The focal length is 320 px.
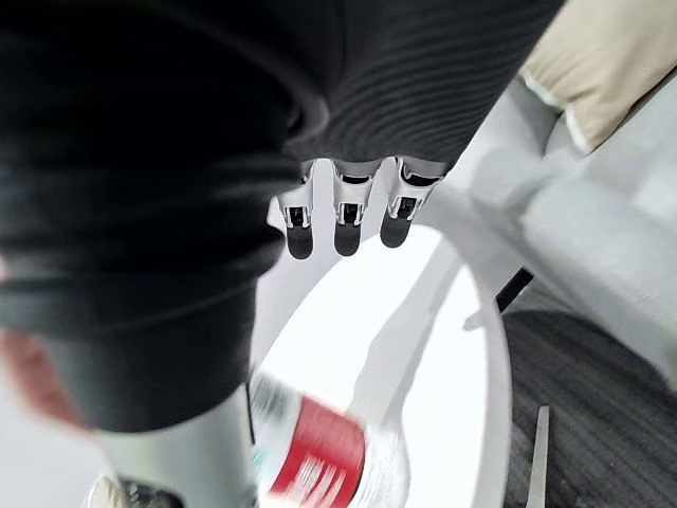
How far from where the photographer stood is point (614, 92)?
37.3 cm

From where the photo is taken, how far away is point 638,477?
1.600 feet

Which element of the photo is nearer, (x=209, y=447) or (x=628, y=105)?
(x=209, y=447)

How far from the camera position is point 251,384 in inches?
7.27

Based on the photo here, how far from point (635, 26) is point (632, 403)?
0.575 m

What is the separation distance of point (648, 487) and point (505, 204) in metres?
0.542

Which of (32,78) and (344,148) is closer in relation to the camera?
(32,78)

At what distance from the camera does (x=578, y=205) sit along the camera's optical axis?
0.870 ft

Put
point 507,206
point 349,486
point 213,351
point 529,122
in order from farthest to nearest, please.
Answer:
point 529,122, point 507,206, point 349,486, point 213,351

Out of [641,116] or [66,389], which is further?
[641,116]

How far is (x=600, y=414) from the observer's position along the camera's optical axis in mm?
577

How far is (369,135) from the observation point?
65mm

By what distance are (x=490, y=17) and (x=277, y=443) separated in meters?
0.198

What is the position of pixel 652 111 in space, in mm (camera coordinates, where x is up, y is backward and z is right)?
(176, -351, 364)

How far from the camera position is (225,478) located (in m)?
0.066

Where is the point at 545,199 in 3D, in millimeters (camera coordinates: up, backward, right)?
(59, -278, 188)

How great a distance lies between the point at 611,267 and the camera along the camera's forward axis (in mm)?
239

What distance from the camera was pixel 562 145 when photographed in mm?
455

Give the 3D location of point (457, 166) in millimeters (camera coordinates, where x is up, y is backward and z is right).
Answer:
(112, -355, 142)

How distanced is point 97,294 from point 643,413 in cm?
77.7

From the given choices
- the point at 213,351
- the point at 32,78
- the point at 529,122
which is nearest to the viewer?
the point at 32,78

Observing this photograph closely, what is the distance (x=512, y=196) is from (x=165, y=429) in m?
0.324

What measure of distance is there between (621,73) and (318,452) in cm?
51.4
